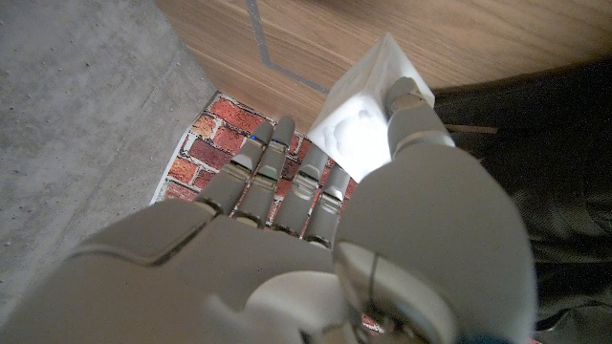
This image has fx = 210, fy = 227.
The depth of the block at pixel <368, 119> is 11.2 cm.
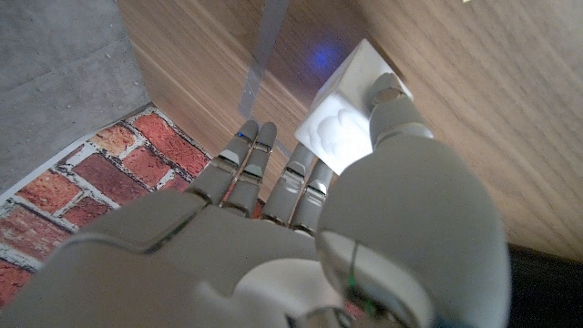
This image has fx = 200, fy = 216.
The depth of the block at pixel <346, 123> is 11.5 cm.
